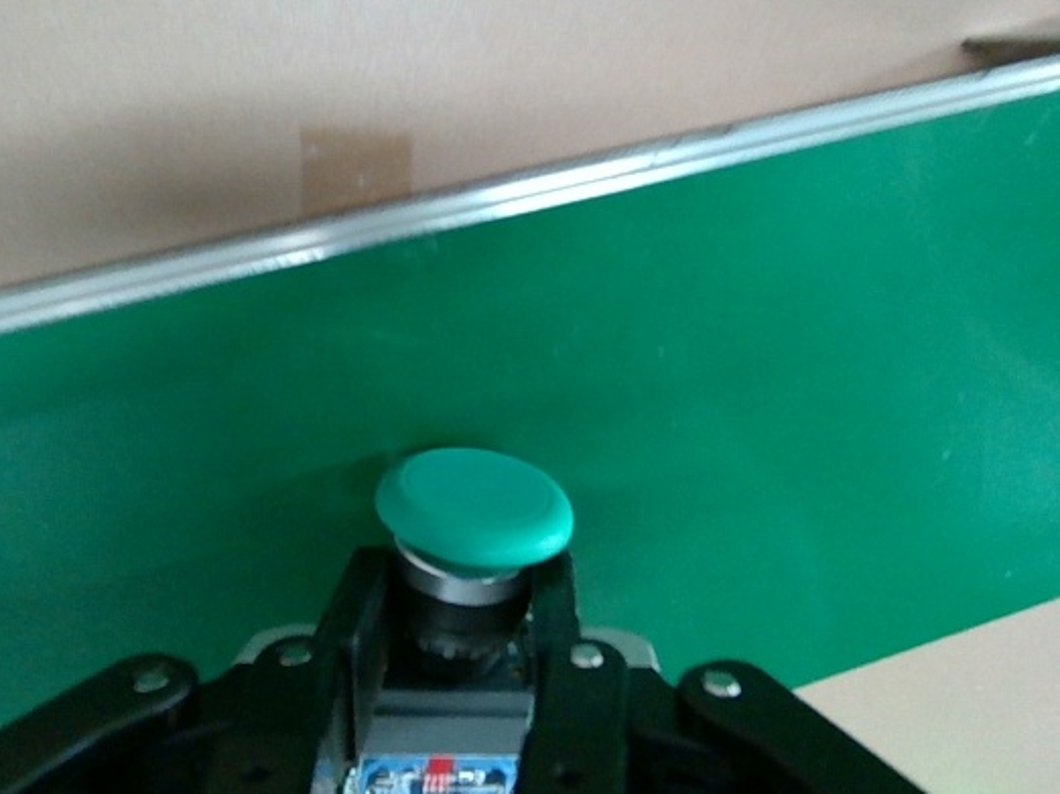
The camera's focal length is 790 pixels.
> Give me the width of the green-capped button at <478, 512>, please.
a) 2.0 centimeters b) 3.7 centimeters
b)
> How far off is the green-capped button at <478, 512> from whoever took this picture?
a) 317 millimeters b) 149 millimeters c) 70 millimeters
b)
